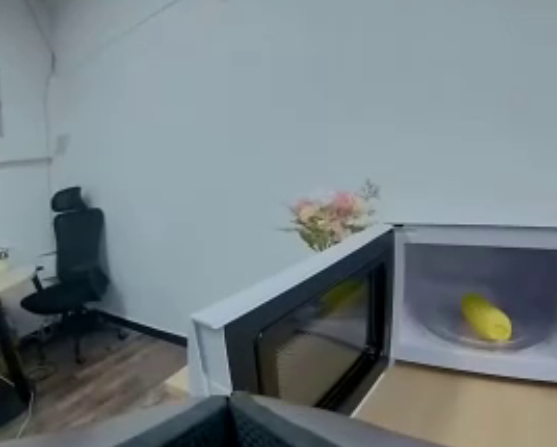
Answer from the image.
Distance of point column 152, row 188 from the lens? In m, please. That's 1.767 metres.
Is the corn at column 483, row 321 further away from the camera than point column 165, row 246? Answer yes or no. no
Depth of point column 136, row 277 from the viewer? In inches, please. The depth is 78.2 inches.
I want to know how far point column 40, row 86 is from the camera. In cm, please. The camera is 204.6 centimetres from point column 40, row 86.
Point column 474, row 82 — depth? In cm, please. I'd estimate 103.7 centimetres.
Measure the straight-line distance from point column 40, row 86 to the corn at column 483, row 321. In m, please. Looks like 3.061 metres.
